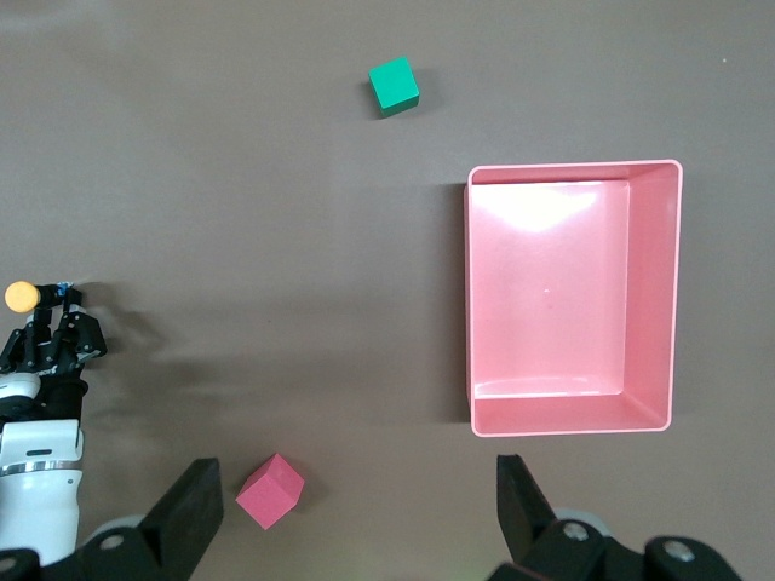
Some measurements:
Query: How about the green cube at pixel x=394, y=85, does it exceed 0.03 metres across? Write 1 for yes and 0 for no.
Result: 1
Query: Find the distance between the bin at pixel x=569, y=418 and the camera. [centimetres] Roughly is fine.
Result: About 60 centimetres
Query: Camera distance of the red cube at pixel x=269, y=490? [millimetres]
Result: About 621 millimetres
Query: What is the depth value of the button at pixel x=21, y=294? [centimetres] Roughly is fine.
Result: About 57 centimetres
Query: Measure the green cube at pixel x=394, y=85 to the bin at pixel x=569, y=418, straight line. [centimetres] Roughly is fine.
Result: About 47 centimetres
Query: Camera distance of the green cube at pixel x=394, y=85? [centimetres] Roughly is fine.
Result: About 57 centimetres
